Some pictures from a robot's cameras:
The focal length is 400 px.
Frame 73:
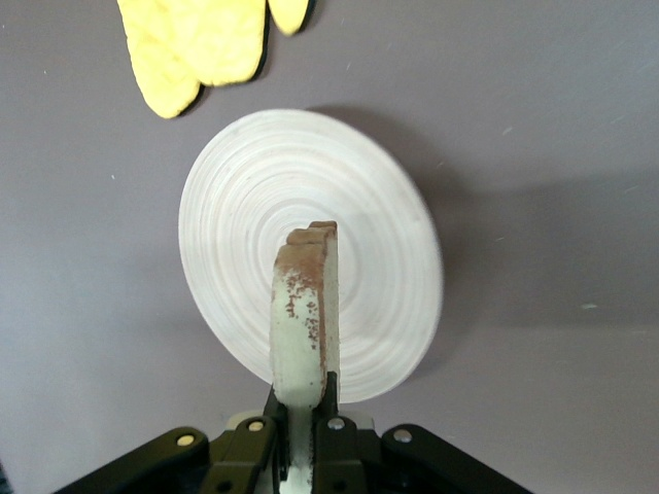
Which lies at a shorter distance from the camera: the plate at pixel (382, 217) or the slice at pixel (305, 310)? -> The slice.
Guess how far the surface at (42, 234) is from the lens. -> Roughly 69.7 cm.
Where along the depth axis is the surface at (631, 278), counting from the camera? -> Roughly 29.9 cm.
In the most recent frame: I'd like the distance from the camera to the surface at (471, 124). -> Roughly 32.3 cm.
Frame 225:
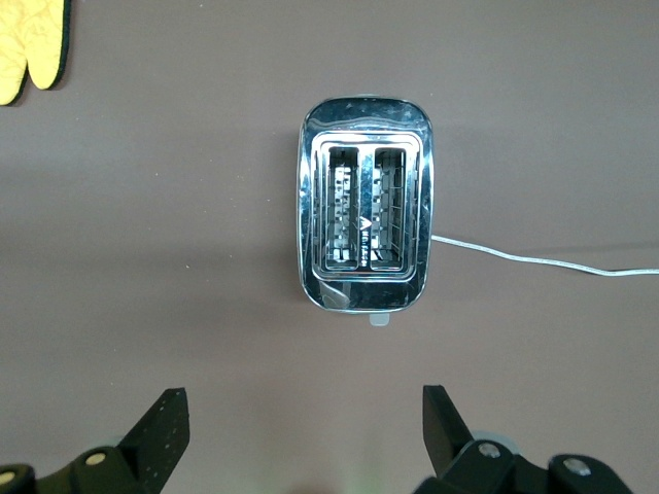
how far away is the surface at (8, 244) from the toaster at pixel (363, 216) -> Roughly 59.8 cm.
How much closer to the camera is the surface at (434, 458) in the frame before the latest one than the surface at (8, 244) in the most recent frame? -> 54.9 cm.
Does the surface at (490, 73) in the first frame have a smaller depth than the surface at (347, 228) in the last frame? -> Yes.
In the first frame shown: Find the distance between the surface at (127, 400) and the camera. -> Roughly 72.0 cm.
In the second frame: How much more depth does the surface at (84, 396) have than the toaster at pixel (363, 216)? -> Roughly 22.9 cm.
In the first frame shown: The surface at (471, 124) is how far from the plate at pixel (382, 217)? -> Roughly 10.6 cm.
